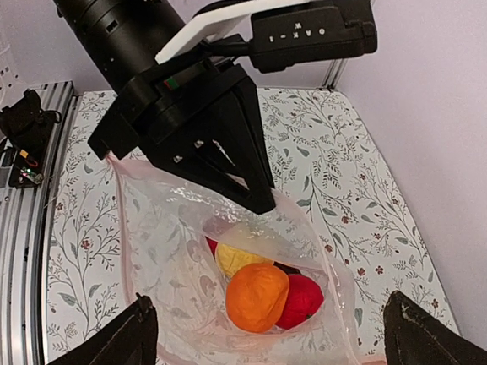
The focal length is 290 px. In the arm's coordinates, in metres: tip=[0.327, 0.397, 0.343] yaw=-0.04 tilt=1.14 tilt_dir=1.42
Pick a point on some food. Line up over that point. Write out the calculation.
Food: at (258, 289)
Spot straight below the gripper: (215, 349)
Gap right in the picture: about 0.029 m
Gap up in the picture: about 0.054 m
Picture right, in the arm's axes = (cos(yaw), sin(yaw)) = (cos(-0.04), sin(-0.04)) = (0.999, -0.040)
Picture up, in the arm's axes = (-sin(yaw), cos(yaw)) = (0.040, 0.999)
Move = gap right * picture right + gap up * picture up = 0.029 * (0.999, -0.040) + 0.054 * (0.040, 0.999) = (0.031, 0.053) m
New position = tip + move = (0.327, 0.397) + (0.031, 0.053) = (0.358, 0.450) m
Length of the move = sqrt(0.031^2 + 0.053^2) = 0.061 m
Lined up before the move (within 0.02 m)? 0.061 >= 0.02, so no
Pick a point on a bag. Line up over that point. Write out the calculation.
Bag: at (189, 209)
Spot straight below the gripper: (215, 349)
Gap right in the picture: about -0.039 m
Gap up in the picture: about 0.080 m
Picture right, in the arm's axes = (cos(yaw), sin(yaw)) = (cos(-0.04), sin(-0.04)) = (0.999, -0.040)
Picture up, in the arm's axes = (-sin(yaw), cos(yaw)) = (0.040, 0.999)
Move = gap right * picture right + gap up * picture up = -0.039 * (0.999, -0.040) + 0.080 * (0.040, 0.999) = (-0.036, 0.081) m
New position = tip + move = (0.327, 0.397) + (-0.036, 0.081) = (0.291, 0.478) m
Length of the move = sqrt((-0.036)^2 + 0.081^2) = 0.089 m
Lined up before the move (within 0.02 m)? 0.089 >= 0.02, so no
